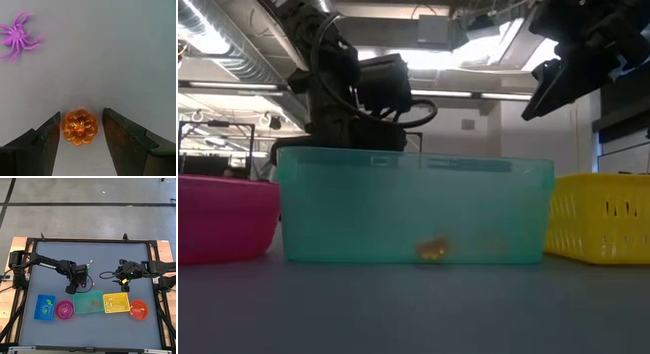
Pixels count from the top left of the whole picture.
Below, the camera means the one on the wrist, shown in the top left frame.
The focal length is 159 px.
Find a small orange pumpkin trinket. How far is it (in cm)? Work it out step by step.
Pixel: (79, 127)
Edge pixels: (77, 110), (83, 144)
Apparent span = sqrt((83 - 77)^2 + (144 - 110)^2) = 35 px
Actual span: about 2.2 cm
Distance = focal length * actual span / apparent span = 159 * 2.2 / 35 = 10.0 cm
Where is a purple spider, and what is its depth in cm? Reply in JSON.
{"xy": [15, 35], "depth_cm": 9.6}
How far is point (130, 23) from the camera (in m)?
0.099
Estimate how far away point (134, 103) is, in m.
0.104
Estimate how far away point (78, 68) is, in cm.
10.2
